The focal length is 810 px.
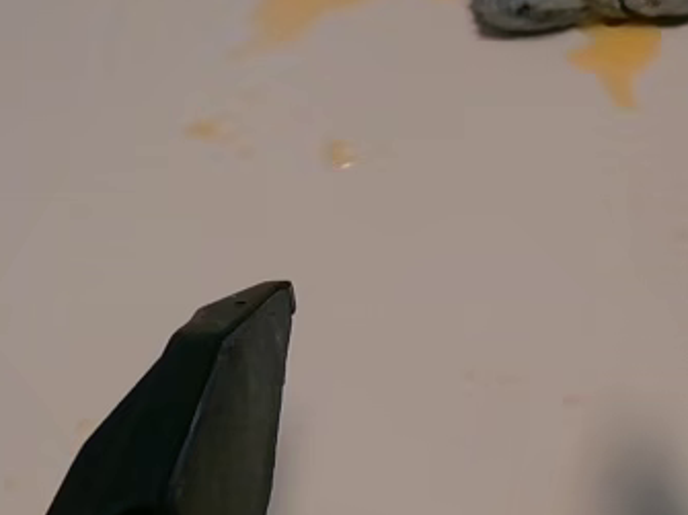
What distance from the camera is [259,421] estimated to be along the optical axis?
0.103m

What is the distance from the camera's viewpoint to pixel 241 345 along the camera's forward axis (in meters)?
0.099

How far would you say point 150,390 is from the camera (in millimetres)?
88

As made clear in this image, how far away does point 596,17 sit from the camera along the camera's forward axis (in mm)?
287

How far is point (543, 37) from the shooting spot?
0.279 meters

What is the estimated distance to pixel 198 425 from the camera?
0.084m
